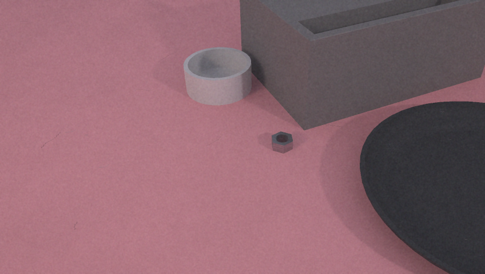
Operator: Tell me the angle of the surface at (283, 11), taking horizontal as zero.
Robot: 0 deg
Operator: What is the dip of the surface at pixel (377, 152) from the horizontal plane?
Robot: 33 deg
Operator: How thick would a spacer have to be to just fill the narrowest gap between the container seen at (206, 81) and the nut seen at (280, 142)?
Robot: 5.5 centimetres
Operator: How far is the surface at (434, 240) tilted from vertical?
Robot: 90 deg
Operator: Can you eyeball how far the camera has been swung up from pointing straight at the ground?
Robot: 52 deg
